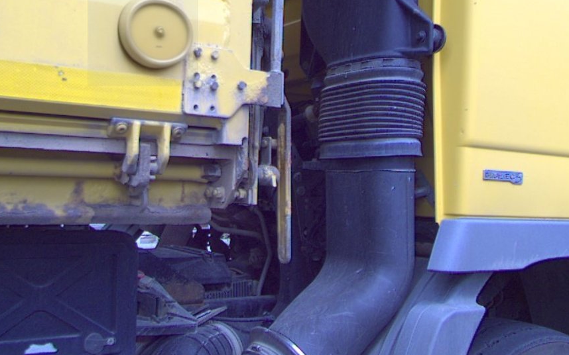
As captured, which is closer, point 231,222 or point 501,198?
point 501,198

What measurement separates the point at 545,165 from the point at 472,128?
1.08 ft

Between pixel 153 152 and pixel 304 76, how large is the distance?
99 cm

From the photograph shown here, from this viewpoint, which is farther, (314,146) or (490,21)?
(314,146)

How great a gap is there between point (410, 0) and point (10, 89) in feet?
3.47

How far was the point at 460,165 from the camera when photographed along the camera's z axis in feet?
5.00

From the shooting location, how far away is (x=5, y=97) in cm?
130

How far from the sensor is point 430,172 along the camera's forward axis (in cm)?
162

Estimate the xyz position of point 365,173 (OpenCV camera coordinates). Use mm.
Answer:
(196, -10, 1658)

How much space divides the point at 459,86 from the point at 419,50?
160 millimetres

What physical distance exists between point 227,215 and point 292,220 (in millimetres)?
690

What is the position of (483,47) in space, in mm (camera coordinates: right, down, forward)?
(505, -321, 1743)

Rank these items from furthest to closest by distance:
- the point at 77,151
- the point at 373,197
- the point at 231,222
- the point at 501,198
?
the point at 231,222 → the point at 501,198 → the point at 373,197 → the point at 77,151

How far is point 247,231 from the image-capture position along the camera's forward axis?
2551mm

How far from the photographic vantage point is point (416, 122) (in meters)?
1.69

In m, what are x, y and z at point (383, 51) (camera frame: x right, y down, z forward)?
(0.24, -0.30, 1.66)

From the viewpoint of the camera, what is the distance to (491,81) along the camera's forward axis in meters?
1.54

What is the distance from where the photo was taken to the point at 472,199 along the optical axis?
1.64m

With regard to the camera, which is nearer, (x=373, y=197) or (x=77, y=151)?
(x=77, y=151)

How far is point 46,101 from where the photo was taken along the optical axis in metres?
1.35

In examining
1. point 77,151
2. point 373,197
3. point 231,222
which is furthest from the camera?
point 231,222

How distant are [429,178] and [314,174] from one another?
333 mm

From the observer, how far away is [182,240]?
3.24 m
